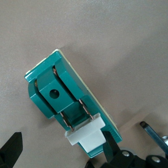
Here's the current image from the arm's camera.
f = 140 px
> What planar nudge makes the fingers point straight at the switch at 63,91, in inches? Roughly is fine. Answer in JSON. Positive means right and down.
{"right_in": 0, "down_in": -2}
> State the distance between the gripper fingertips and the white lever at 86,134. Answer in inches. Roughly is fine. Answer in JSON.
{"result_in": 2}
